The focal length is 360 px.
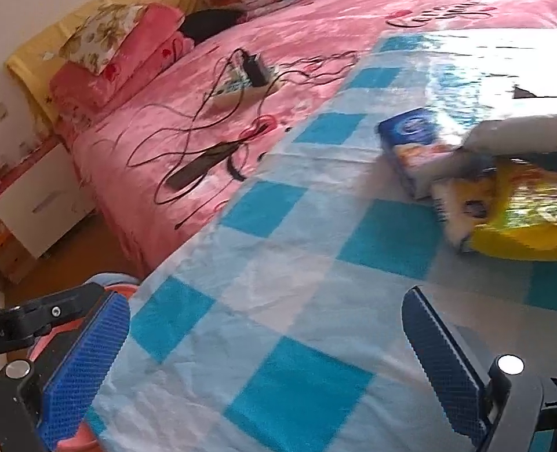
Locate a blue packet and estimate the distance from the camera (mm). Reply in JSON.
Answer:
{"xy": [417, 135], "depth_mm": 223}

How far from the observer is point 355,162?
0.276 metres

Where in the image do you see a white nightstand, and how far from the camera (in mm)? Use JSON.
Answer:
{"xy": [40, 199], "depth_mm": 1490}

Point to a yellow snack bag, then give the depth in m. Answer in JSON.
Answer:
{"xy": [545, 216], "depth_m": 0.121}

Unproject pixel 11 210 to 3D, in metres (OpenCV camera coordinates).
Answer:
(-1.310, -0.045, 1.405)

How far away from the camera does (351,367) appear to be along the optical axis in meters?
0.159

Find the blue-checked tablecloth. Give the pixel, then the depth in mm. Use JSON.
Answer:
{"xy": [295, 391], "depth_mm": 160}

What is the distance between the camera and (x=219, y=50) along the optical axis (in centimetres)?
135.1

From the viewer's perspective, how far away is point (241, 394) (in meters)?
0.169

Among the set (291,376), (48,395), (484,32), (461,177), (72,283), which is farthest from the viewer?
(72,283)

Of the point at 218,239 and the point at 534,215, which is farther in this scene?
the point at 218,239

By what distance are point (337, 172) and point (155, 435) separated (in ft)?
0.733

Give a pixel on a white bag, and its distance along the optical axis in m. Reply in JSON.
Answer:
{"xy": [556, 127], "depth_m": 0.139}

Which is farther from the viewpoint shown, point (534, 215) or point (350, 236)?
point (350, 236)

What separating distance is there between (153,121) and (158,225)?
1.760 ft

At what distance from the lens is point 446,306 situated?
0.161m

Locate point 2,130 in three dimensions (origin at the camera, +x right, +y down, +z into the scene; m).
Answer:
(-1.567, -0.506, 1.530)

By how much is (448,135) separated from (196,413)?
0.740 ft

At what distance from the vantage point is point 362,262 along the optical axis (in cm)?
20.3

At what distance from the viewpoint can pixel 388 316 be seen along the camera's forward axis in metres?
0.172

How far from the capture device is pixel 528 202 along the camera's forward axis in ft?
0.442

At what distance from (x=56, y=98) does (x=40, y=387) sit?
6.243 ft
